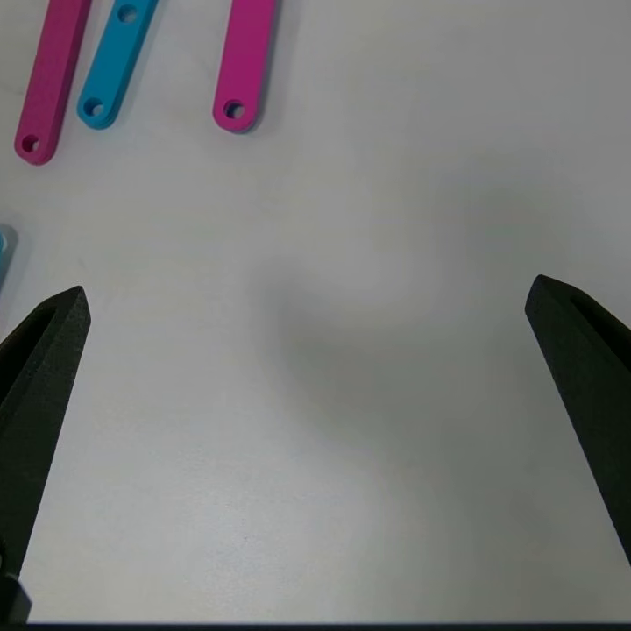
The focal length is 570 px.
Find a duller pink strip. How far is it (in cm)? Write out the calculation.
Location: (243, 75)
Edges: (222, 60), (266, 68)
Span in the image = √((266 - 222)² + (68 - 60)²) = 45 px
True span ≈ 2.1 cm
Distance = focal length · true span / span in the image = 570 · 2.1 / 45 = 26.6 cm
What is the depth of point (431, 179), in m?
0.250
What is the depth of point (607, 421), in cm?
9.3
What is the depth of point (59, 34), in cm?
27.8
